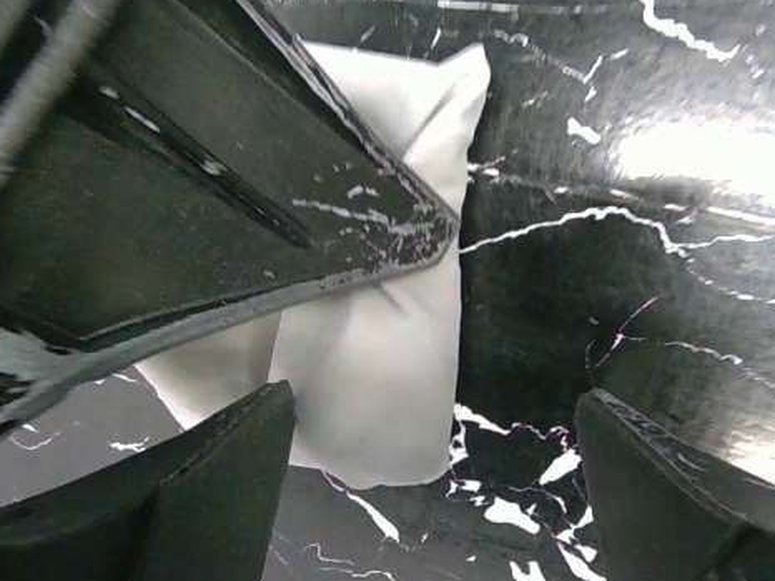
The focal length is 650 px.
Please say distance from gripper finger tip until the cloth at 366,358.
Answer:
2.1 cm
